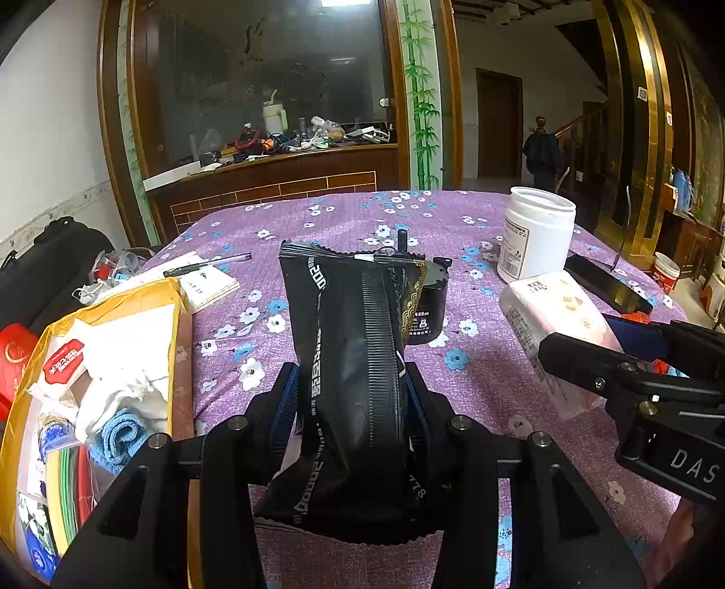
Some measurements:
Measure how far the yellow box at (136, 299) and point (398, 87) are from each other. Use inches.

45 inches

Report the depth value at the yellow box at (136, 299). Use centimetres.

25 centimetres

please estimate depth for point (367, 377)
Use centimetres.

8 centimetres

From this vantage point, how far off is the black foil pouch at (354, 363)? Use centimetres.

9 centimetres

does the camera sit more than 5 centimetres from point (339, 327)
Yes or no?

yes

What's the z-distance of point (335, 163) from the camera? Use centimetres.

104 centimetres

